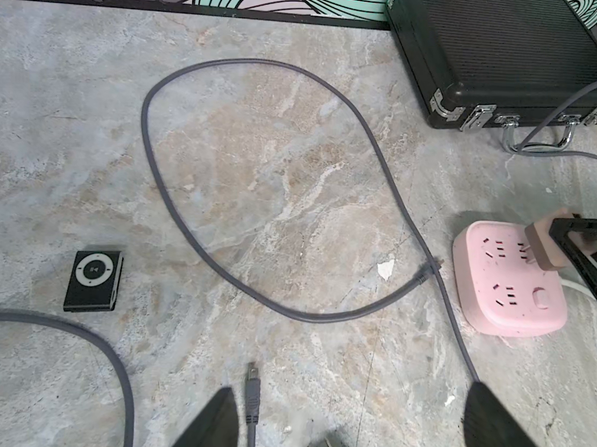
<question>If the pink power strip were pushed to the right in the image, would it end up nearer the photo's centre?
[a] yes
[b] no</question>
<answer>b</answer>
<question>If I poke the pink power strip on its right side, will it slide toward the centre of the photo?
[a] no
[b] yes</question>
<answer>b</answer>
